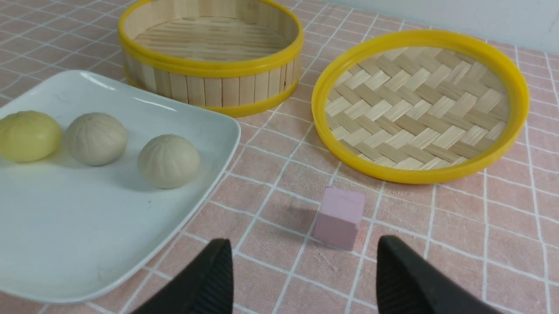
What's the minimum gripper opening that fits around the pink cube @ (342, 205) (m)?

approximately 0.033 meters

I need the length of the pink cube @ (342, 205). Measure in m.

approximately 0.047 meters

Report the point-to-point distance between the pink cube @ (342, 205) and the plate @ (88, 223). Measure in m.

approximately 0.207 meters

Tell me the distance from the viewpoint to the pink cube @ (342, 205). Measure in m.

approximately 0.321 meters

